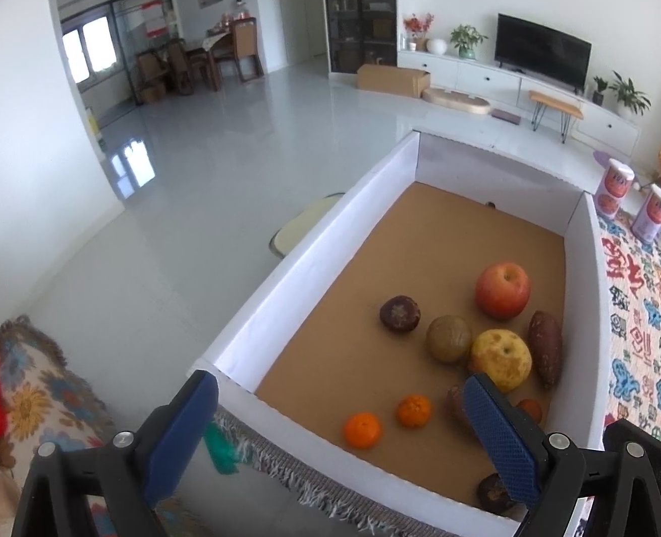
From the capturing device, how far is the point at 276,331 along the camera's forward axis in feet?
0.954

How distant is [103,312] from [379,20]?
3.184 meters

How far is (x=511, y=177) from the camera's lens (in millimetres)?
412

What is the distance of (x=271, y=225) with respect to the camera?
133.5 centimetres

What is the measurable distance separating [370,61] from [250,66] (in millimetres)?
1753

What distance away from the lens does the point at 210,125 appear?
2325 mm

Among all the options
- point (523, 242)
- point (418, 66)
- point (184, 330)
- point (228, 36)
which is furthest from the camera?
point (228, 36)

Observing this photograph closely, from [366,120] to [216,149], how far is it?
108.2 cm

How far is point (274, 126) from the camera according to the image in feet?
6.932

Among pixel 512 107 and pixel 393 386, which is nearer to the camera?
pixel 393 386

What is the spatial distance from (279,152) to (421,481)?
73.27 inches

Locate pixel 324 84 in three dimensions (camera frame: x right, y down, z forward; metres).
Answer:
(-0.071, -1.930, 2.847)

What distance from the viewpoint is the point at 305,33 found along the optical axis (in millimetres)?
3500

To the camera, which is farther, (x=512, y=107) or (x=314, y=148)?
(x=512, y=107)

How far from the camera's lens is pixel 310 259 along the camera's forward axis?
29.6 cm

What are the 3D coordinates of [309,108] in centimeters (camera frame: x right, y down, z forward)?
(-18.1, -131.6, 232.2)

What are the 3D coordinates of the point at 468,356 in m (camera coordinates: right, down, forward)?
(0.146, 0.092, 0.297)

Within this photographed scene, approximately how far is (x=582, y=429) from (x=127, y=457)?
28.2 cm

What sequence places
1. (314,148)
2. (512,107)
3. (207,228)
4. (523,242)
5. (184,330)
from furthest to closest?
1. (512,107)
2. (314,148)
3. (207,228)
4. (184,330)
5. (523,242)

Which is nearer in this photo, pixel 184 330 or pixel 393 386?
pixel 393 386

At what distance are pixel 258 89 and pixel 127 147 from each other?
5.044ft

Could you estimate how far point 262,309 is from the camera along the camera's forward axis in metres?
0.250

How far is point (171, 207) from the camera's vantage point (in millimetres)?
1517
